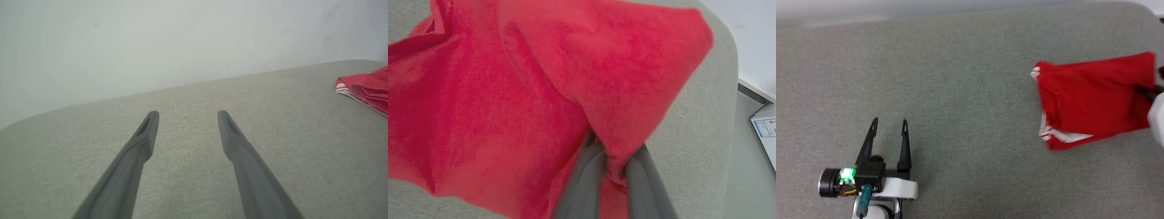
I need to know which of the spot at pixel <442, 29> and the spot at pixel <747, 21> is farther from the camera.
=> The spot at pixel <747, 21>.
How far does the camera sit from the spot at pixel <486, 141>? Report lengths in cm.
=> ~16.4 centimeters.
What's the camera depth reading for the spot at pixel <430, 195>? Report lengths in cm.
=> ~17.7 centimeters.
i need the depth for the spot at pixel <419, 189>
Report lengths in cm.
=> ~17.6 centimeters.
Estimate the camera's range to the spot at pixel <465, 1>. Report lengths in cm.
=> ~17.3 centimeters.
